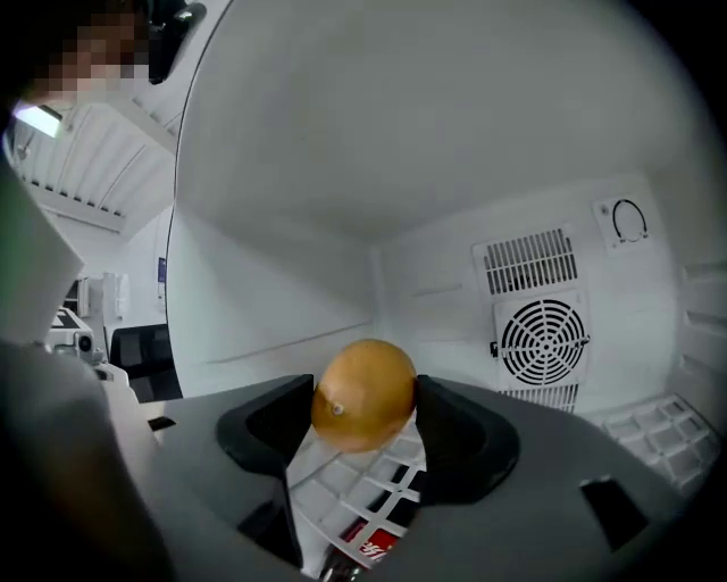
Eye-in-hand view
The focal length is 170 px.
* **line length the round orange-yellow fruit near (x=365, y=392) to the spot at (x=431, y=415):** 3.4 centimetres
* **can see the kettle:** No
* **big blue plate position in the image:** Big blue plate not visible
